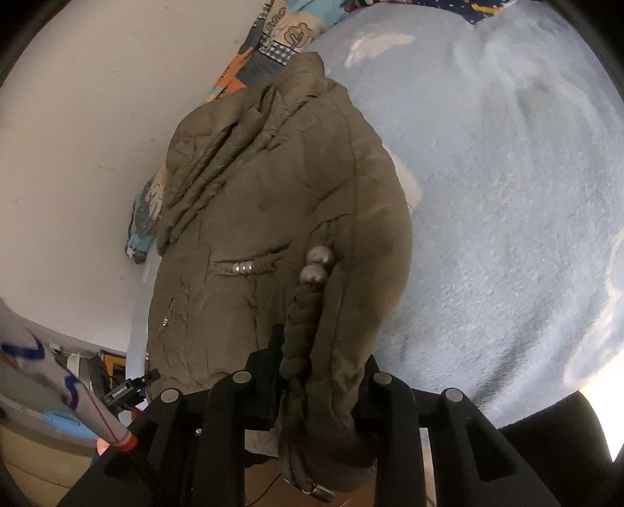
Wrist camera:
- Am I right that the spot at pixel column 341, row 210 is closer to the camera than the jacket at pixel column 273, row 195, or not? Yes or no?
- Yes
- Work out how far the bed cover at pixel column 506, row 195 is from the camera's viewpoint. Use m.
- About 0.096 m from the camera.
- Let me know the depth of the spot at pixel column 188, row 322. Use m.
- 0.260 m or so.
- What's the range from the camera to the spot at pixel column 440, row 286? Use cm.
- Roughly 12.0 cm from the viewpoint.
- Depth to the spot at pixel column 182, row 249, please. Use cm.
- About 37.0 cm from the camera.
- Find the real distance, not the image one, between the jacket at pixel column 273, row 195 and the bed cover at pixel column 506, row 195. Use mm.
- About 175 mm apart.
